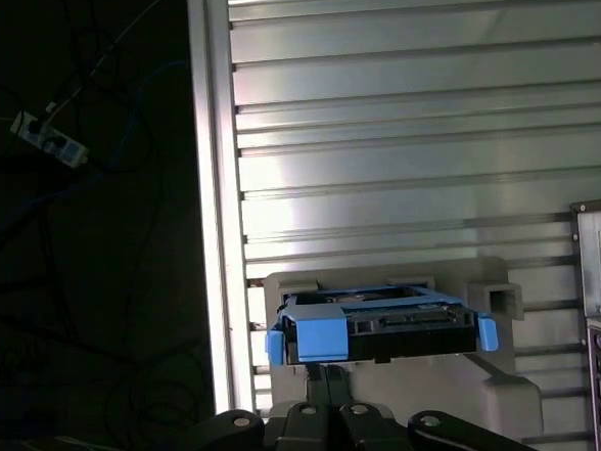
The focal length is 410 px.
| the grey holder @ [504, 381] distance from lens (cm) | 22.5 |
| straight-line distance the ribbed metal table @ [381, 131] to the disk @ [381, 320] (cm) | 21.1 |
| farther object (the disk @ [381, 320] | the ribbed metal table @ [381, 131]) | ribbed metal table |
| range to pixel [384, 198] (cm) | 36.9 |
| pixel [352, 244] depth estimate (cm) | 36.9 |
| pixel [210, 111] to the grey holder @ [504, 381] straight line (cm) | 31.3 |
| range to pixel [321, 249] (cm) | 36.9 |
